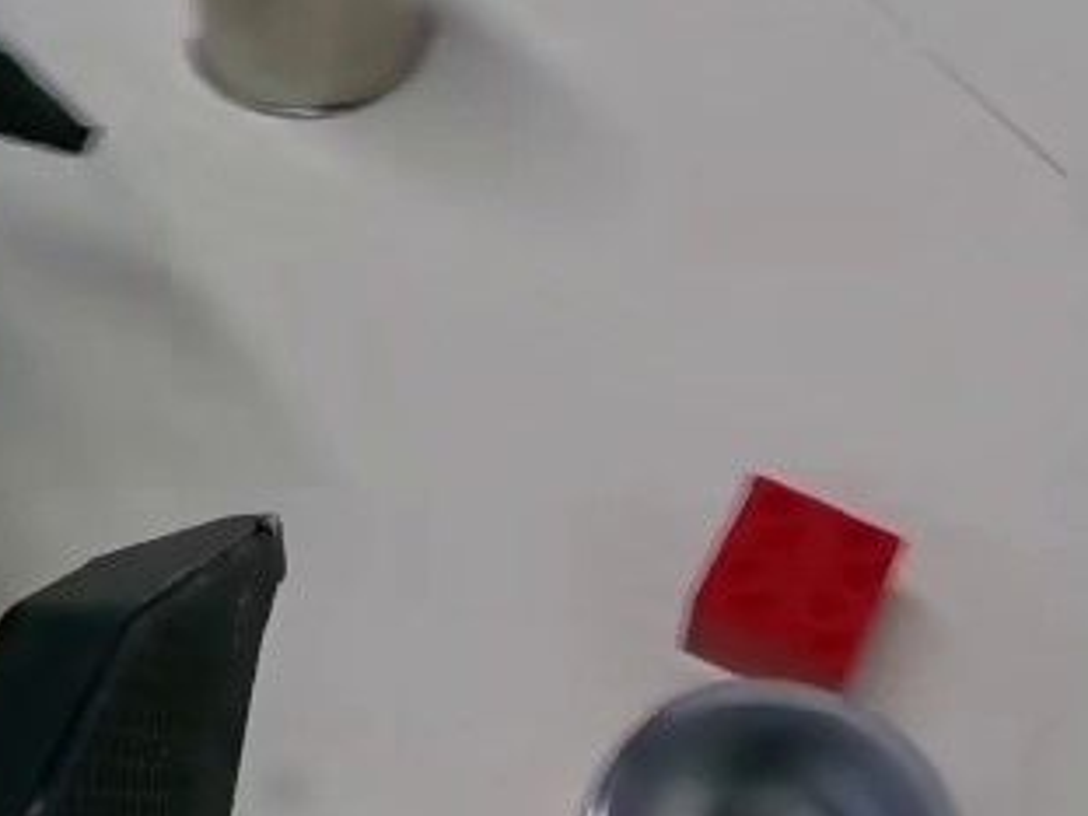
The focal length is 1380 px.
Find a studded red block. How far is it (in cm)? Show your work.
Pixel: (785, 604)
Edge pixels: (714, 559), (868, 625)
Apparent size = √((868 − 714)² + (625 − 559)²) = 168 px
Physical size ≈ 2.7 cm
Depth = focal length × physical size ÷ apparent size = 1380 × 2.7 ÷ 168 = 22.2 cm
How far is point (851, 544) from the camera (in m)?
0.23
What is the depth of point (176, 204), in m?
0.30
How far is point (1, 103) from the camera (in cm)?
23.0
